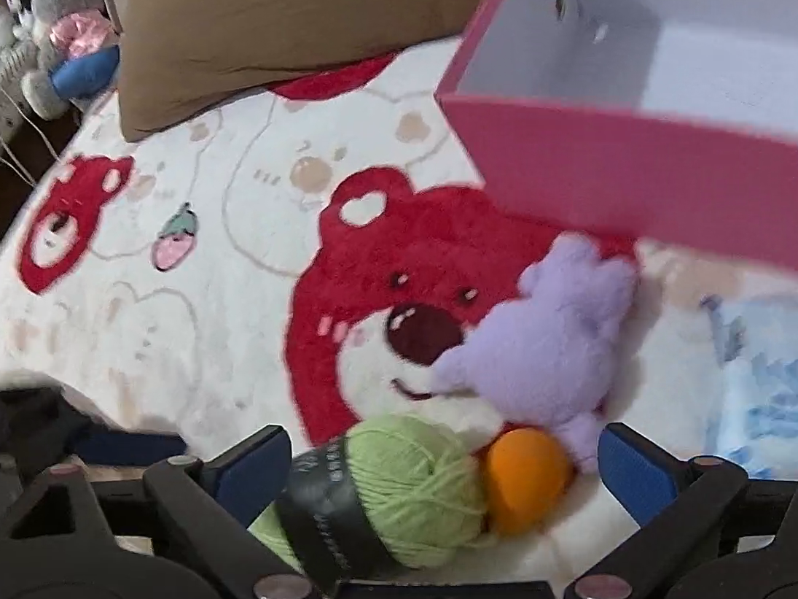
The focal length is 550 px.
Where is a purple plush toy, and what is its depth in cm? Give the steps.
Location: (544, 355)
Endpoints: (512, 421), (599, 257)
Apparent size = sqrt((599 - 512)**2 + (421 - 257)**2) = 186 px
Actual size ~ 9.6 cm
Depth = focal length * actual size / apparent size = 550 * 9.6 / 186 = 28.4 cm
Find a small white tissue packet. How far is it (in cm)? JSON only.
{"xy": [782, 417], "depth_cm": 20.9}
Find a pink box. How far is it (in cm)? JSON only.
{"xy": [774, 91], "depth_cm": 29.5}
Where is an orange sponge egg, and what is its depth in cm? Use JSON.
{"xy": [527, 470], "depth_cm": 23.6}
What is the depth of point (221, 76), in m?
0.526
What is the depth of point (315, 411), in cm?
31.8
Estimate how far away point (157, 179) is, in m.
0.517
